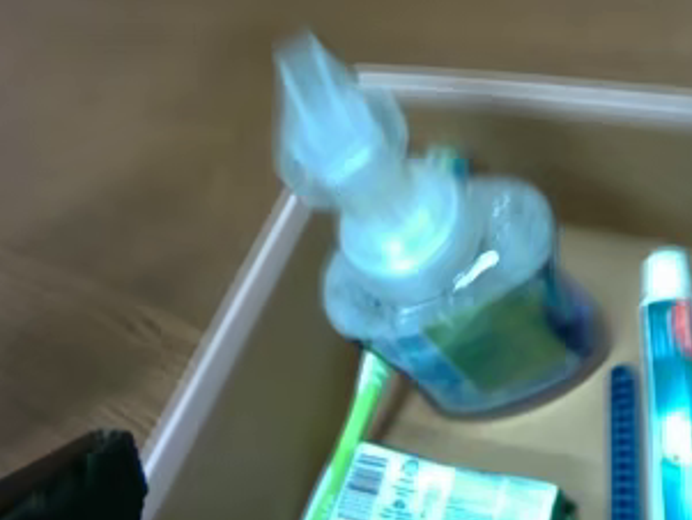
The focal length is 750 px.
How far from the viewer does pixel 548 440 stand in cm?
29.8

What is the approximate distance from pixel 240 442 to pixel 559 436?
0.123 meters

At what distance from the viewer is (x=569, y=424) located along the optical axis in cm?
29.6

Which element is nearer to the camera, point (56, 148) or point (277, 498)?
point (277, 498)

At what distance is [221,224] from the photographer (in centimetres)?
44.7

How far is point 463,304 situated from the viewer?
0.233 m

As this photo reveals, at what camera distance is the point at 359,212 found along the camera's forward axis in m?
0.212

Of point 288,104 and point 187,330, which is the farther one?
point 187,330

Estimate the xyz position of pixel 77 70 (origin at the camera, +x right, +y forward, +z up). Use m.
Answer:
(-0.202, 0.607, 0.147)

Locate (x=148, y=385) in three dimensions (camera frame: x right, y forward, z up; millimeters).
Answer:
(-98, 413, -63)

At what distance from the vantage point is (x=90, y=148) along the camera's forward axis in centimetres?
54.6

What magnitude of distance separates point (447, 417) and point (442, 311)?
0.342ft

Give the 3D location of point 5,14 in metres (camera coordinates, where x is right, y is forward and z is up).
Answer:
(-0.298, 0.713, 0.220)

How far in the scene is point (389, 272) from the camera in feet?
0.731

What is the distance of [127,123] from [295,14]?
137mm

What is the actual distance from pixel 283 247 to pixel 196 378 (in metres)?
0.054

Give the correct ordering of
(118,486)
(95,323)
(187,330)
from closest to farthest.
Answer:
1. (118,486)
2. (187,330)
3. (95,323)

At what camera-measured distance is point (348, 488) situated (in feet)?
0.991

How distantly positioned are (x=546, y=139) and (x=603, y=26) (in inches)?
5.93

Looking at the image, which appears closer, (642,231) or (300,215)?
(300,215)

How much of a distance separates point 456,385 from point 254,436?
3.00 inches

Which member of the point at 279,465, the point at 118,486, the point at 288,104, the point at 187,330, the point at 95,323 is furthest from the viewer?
the point at 95,323

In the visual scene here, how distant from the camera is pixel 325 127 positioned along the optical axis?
0.194m
